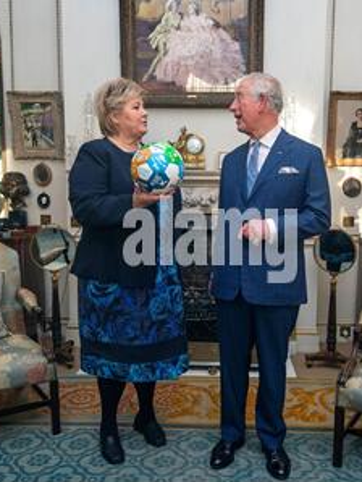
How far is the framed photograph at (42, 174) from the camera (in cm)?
418.8
